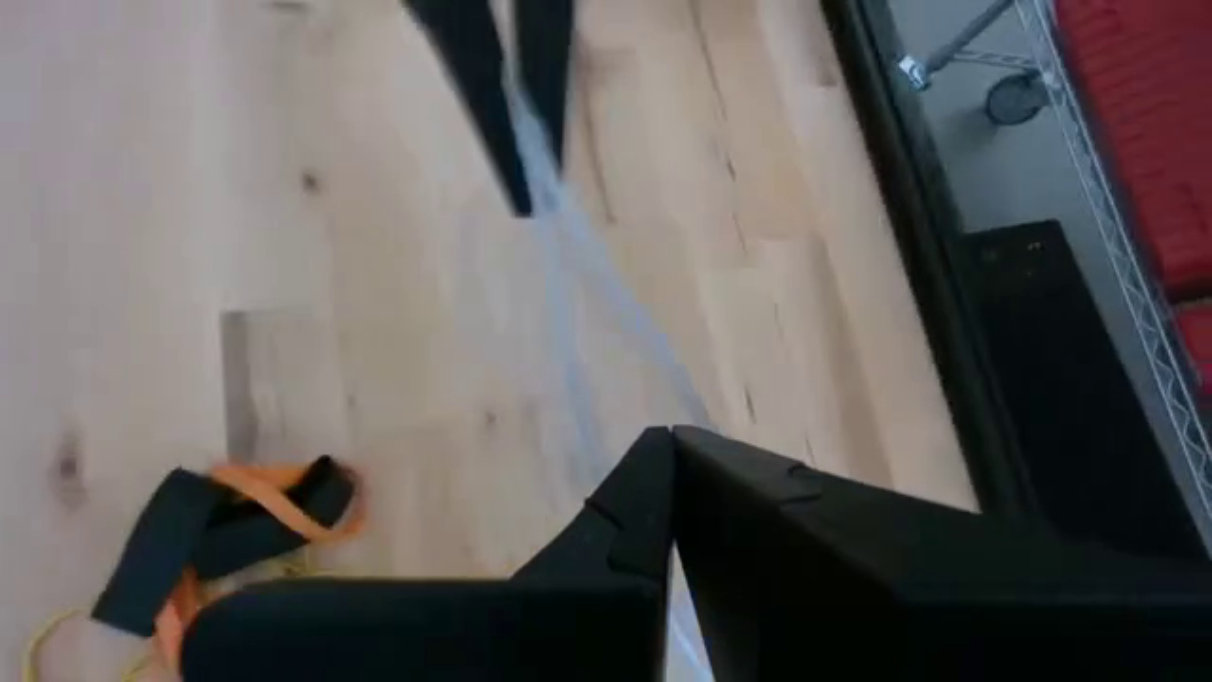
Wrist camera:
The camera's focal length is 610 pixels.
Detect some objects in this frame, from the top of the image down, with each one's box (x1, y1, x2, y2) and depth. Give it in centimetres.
metal wire shelf: [1015, 0, 1212, 517]; 95.4 cm
black and orange strap: [91, 457, 365, 671]; 20.6 cm

